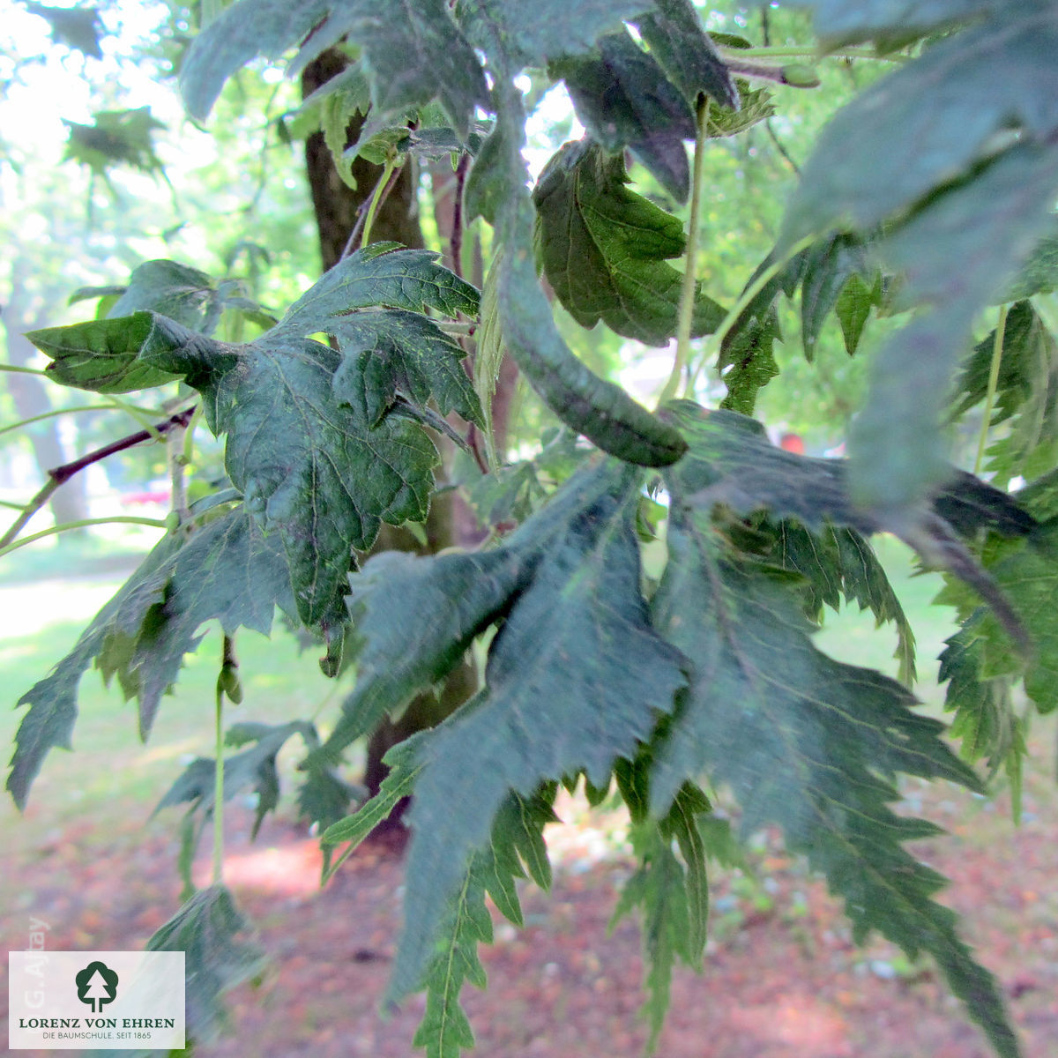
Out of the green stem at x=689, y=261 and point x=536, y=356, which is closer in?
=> Point x=536, y=356.
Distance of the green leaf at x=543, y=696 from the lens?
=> 181 mm.
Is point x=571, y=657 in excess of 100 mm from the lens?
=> Yes.
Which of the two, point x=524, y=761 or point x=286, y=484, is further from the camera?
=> Point x=286, y=484.
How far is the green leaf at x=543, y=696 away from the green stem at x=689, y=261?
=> 82 mm.
